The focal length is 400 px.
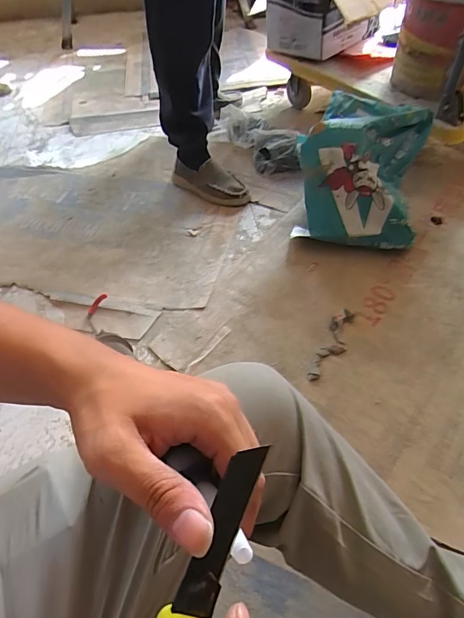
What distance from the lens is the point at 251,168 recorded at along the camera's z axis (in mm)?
1335

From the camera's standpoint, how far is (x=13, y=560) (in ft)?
0.959

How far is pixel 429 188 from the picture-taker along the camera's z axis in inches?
47.90

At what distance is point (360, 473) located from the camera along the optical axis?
1.531ft

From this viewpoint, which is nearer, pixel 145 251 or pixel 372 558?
pixel 372 558

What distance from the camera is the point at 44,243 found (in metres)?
1.169

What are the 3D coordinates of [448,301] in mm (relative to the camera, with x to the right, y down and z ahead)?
(515, -18, 949)

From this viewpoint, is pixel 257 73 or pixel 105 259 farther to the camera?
pixel 257 73

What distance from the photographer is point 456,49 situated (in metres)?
1.075

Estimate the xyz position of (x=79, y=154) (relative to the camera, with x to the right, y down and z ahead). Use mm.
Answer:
(-540, -546, 1478)

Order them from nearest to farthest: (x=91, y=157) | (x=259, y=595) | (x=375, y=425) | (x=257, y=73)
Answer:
(x=259, y=595), (x=375, y=425), (x=91, y=157), (x=257, y=73)

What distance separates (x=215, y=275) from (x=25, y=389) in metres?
0.786

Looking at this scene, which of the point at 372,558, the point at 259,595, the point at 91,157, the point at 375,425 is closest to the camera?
the point at 372,558

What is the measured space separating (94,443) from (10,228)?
47.88 inches

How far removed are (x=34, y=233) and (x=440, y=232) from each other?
1.145 meters

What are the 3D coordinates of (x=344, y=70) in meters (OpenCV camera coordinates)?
(0.373, -0.788, 1.369)

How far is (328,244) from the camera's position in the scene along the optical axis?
1.064m

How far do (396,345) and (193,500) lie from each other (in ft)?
2.559

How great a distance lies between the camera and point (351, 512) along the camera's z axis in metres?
0.417

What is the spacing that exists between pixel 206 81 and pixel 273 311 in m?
0.681

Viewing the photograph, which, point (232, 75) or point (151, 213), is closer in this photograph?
point (151, 213)

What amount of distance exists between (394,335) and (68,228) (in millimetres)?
939

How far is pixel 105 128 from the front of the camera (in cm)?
160.8
